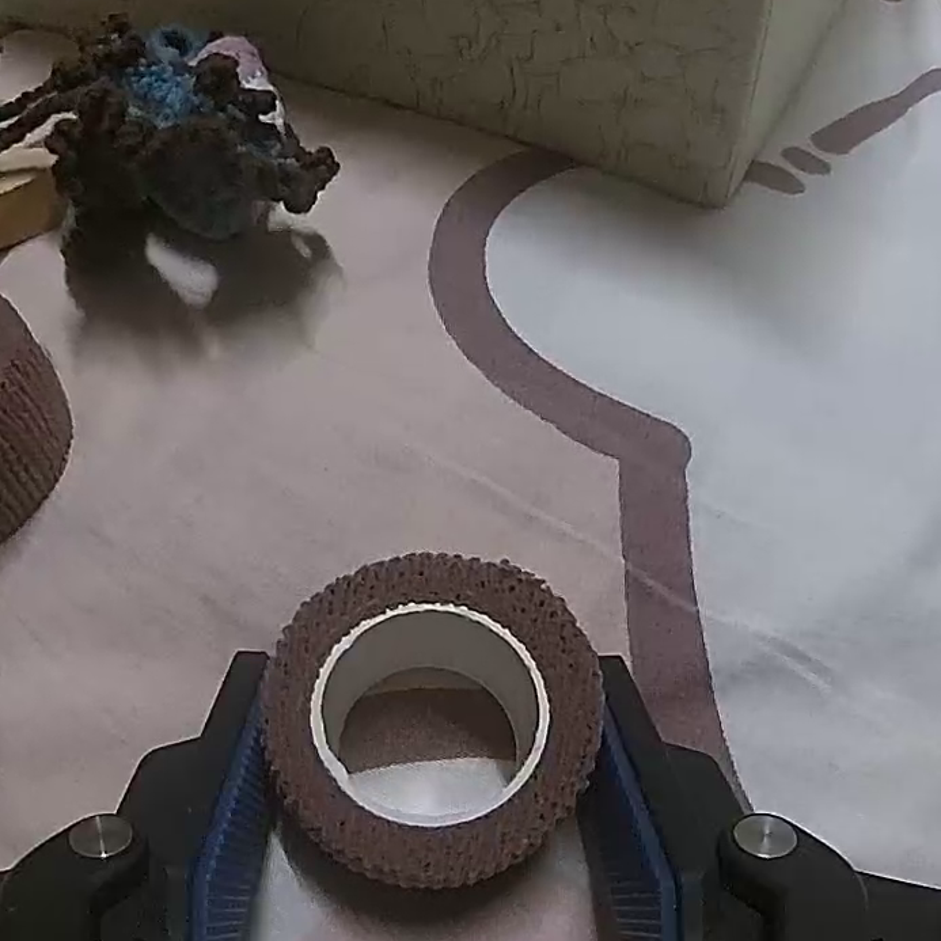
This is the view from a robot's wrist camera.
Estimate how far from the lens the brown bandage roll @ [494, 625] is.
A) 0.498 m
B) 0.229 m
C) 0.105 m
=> C)
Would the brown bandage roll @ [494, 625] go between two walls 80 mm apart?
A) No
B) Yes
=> B)
